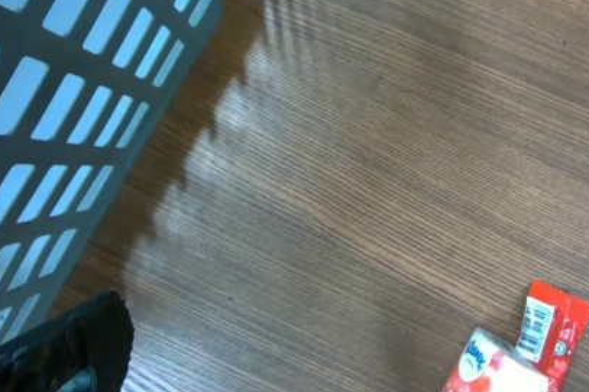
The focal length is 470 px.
how far sideways is the red stick packet at (556, 318) from the tool tip
(Unit: cm) Use a full sentence.
Measured left/right from the fingertips, the red stick packet at (556, 318) sits 11.0cm to the right.
Which direction, up or down in its own view, must the hand go to point right at the red stick packet at (556, 318)? Use a full sentence.
Aiming the end effector at the red stick packet at (556, 318) requires, in the camera image, a move down.
How far must the end effector move forward until its tips are level with the red stick packet at (556, 318) (cm)? Use a full sentence.
The remaining forward travel before the fingers are even with the red stick packet at (556, 318) is 12.9cm.
